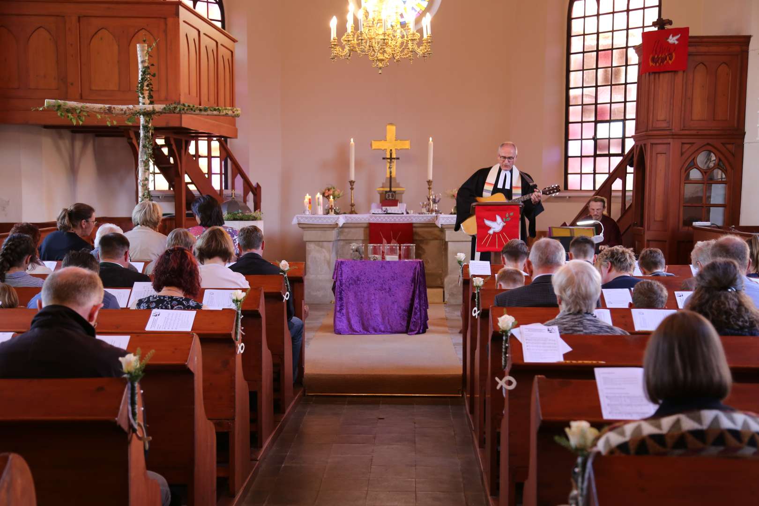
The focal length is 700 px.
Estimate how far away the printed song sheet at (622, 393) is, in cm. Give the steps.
Edge pixels: (600, 405), (656, 405)
Physical span ≈ 17.7 cm
Apparent span = 656 − 600 = 56 px
Distance = focal length × physical span ÷ apparent span = 700 × 17.7 ÷ 56 = 221.2 cm
